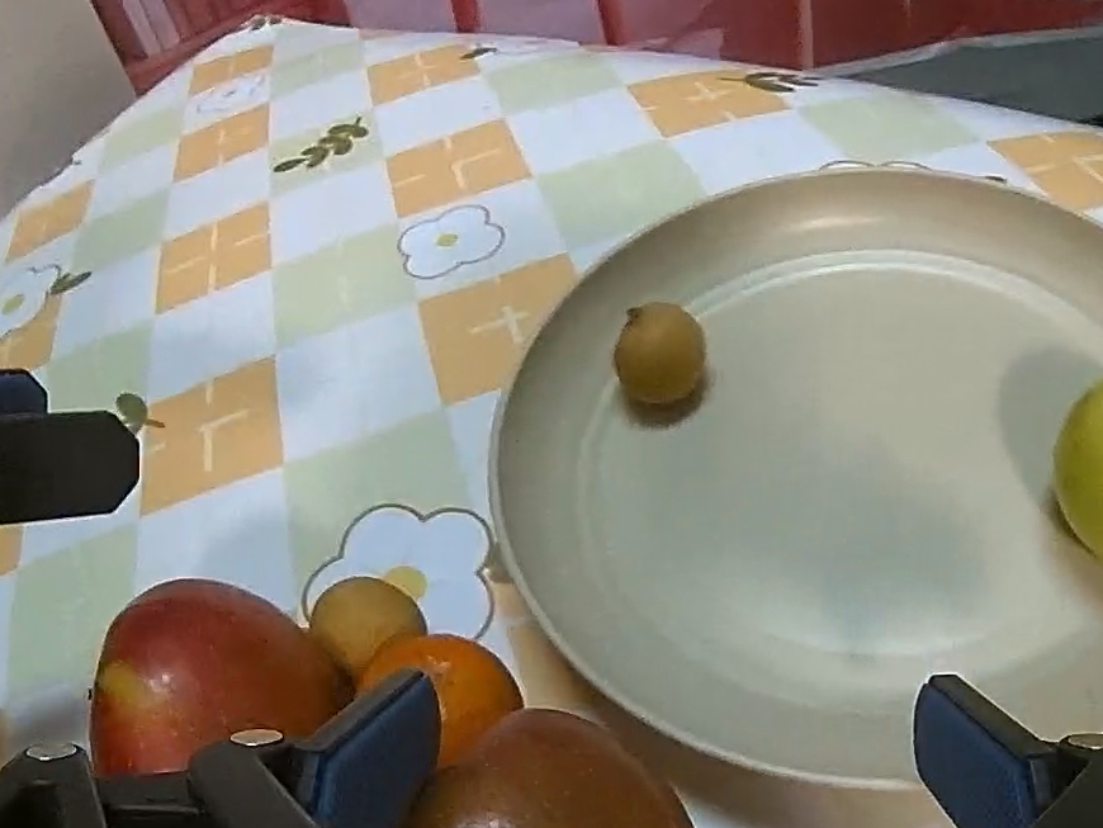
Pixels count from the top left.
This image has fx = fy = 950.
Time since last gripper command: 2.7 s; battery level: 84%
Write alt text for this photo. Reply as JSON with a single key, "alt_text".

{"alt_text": "A robot gripper above a table with a checked, flowered tablecloth, a pale round plate and several fruits."}

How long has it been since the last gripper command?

2.7 s

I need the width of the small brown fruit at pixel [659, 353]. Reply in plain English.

The width of the small brown fruit at pixel [659, 353] is 0.026 meters.

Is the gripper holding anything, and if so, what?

No, nothing is held

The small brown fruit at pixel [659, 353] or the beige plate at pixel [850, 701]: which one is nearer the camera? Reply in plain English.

Weighing the small brown fruit at pixel [659, 353] against the beige plate at pixel [850, 701] for camera distance, the nearer is the beige plate.

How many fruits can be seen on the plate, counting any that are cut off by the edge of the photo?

Two

